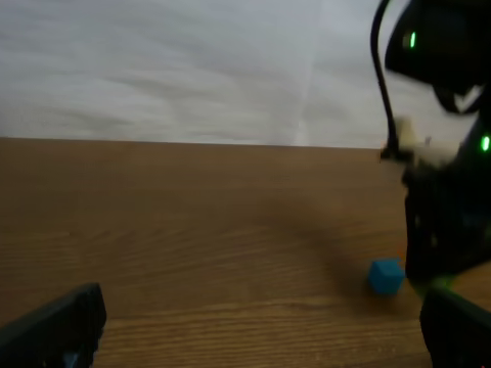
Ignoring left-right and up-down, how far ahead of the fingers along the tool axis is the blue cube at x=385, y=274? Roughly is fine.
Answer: ~0.20 metres
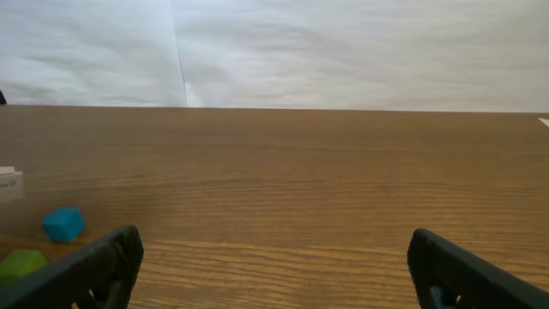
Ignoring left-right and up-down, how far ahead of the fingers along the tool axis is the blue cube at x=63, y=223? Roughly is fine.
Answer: ~0.16 metres
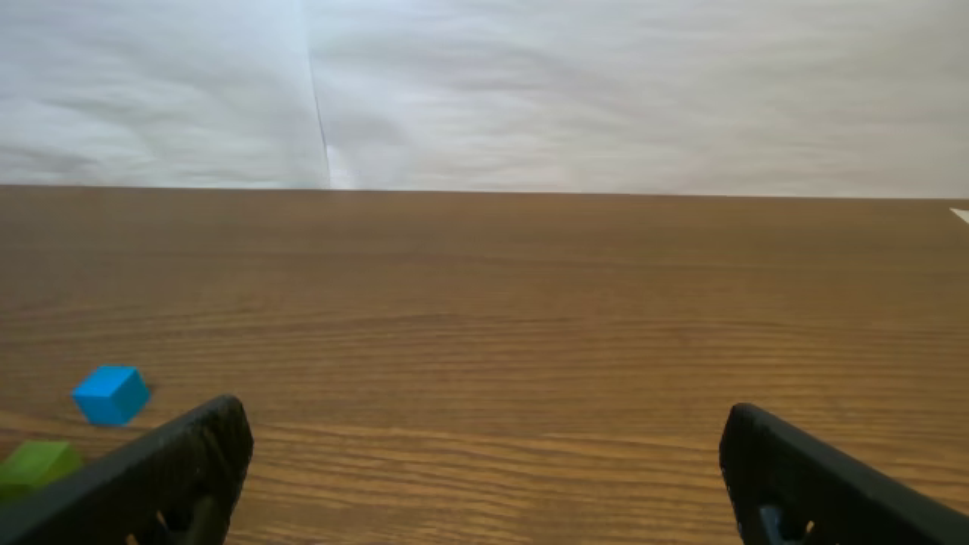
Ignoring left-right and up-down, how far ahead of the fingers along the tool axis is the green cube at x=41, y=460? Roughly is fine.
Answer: ~0.11 metres
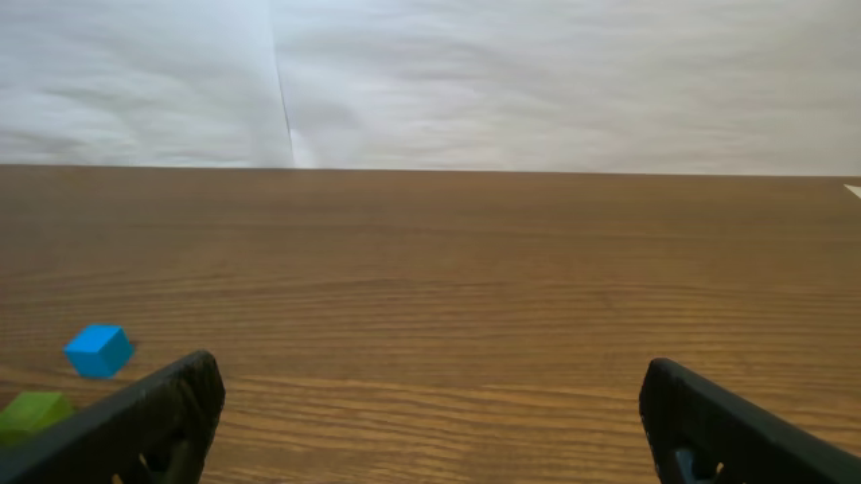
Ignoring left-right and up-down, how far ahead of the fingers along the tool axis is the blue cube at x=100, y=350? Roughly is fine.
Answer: ~0.16 metres
